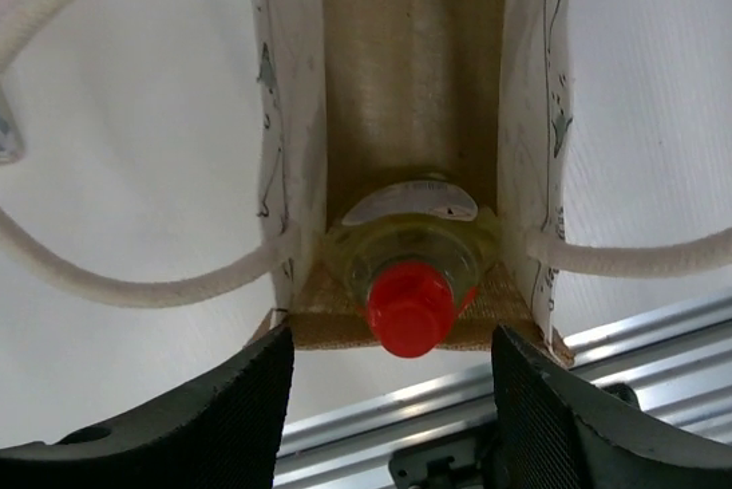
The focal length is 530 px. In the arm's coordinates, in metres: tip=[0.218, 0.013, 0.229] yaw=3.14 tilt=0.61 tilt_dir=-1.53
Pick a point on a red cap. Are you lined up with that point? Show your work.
Red cap: pixel (410, 302)
Where the gripper would land, going straight down: (393, 295)
Gap right in the image ≈ 0.005 m
Gap up in the image ≈ -0.002 m
Image right, in the arm's axes = (cos(yaw), sin(yaw)) = (cos(3.14), sin(3.14)) = (-1.000, 0.002)
Image up, in the arm's axes = (-sin(yaw), cos(yaw)) = (-0.002, -1.000)
Move = gap right × image right + gap up × image up = 0.005 × (-1.000, 0.002) + (-0.002) × (-0.002, -1.000) = (-0.005, 0.002) m
Target = tip + move = (0.218, 0.013) + (-0.005, 0.002) = (0.213, 0.015) m
Length of the move = √((-0.005)² + 0.002²) = 0.005 m
Lined up (within 0.02 m)? 0.005 < 0.02, so yes
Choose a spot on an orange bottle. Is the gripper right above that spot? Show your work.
Orange bottle: pixel (412, 248)
Where the gripper would land, going straight down: (393, 295)
Gap right in the image ≈ 0.006 m
Gap up in the image ≈ 0.007 m
Image right, in the arm's axes = (cos(yaw), sin(yaw)) = (cos(3.14), sin(3.14)) = (-1.000, 0.002)
Image up, in the arm's axes = (-sin(yaw), cos(yaw)) = (-0.002, -1.000)
Move = gap right × image right + gap up × image up = 0.006 × (-1.000, 0.002) + 0.007 × (-0.002, -1.000) = (-0.006, -0.007) m
Target = tip + move = (0.218, 0.013) + (-0.006, -0.007) = (0.212, 0.006) m
Length of the move = √((-0.006)² + (-0.007)²) = 0.009 m
Lined up (within 0.02 m)? 0.009 < 0.02, so yes
